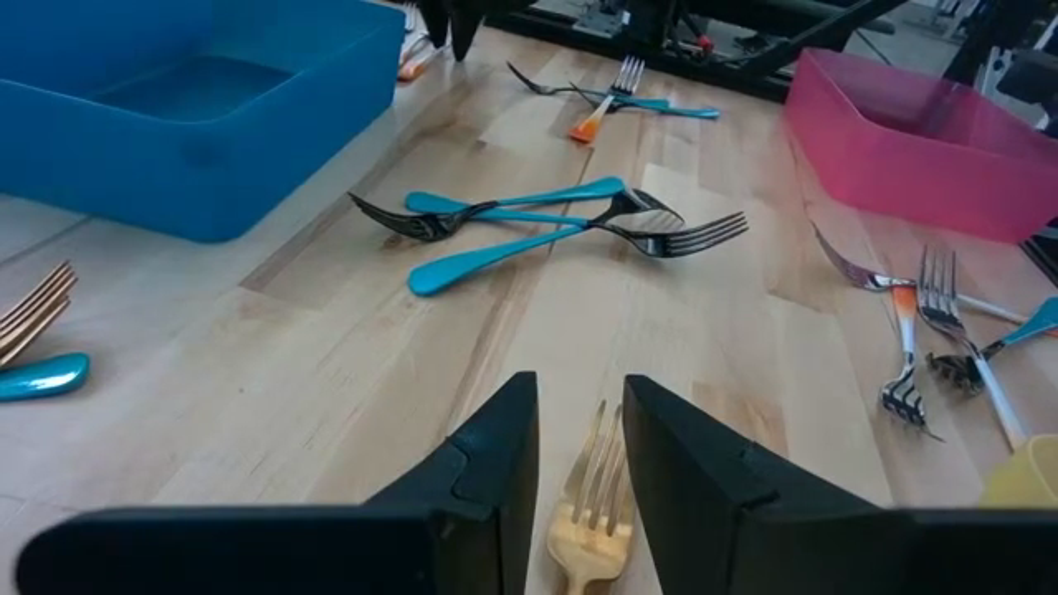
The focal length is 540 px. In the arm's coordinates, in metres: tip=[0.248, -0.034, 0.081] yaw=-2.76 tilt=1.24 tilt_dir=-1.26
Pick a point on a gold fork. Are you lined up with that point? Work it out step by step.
Gold fork: at (587, 496)
Going straight down, the gripper lands at: (505, 593)
Gap right in the image ~ 0.029 m
Gap up in the image ~ 0.036 m
Image right, in the arm's axes = (cos(yaw), sin(yaw)) = (cos(-2.76), sin(-2.76)) = (-0.928, -0.372)
Image up, in the arm's axes = (-sin(yaw), cos(yaw)) = (0.372, -0.928)
Move = gap right * image right + gap up * image up = 0.029 * (-0.928, -0.372) + 0.036 * (0.372, -0.928) = (-0.014, -0.044) m
Target = tip + move = (0.248, -0.034) + (-0.014, -0.044) = (0.234, -0.078) m
Distance to move = sqrt((-0.014)**2 + (-0.044)**2) = 0.046 m
Lined up (within 0.02 m)? 0.046 >= 0.02, so no
